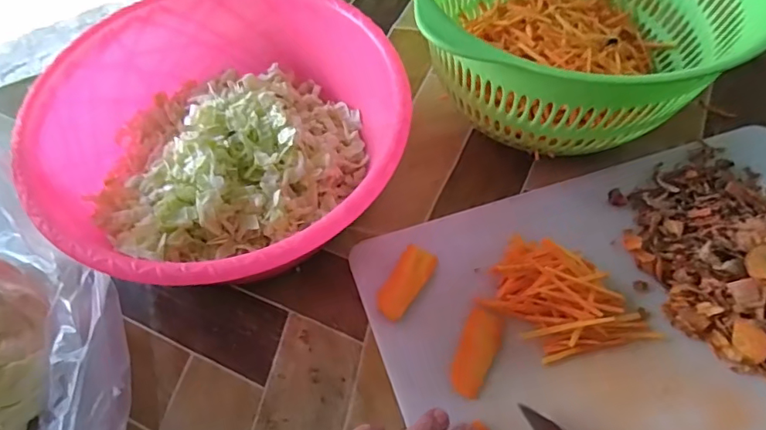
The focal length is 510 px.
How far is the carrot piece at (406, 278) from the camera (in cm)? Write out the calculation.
Edge pixels: (426, 250), (384, 317)
Physical span ≈ 5.2 cm
Span in pixels = √((426 - 384)² + (317 - 250)²) = 79 px
Depth = focal length · physical span / span in pixels = 510 · 5.2 / 79 = 33.6 cm
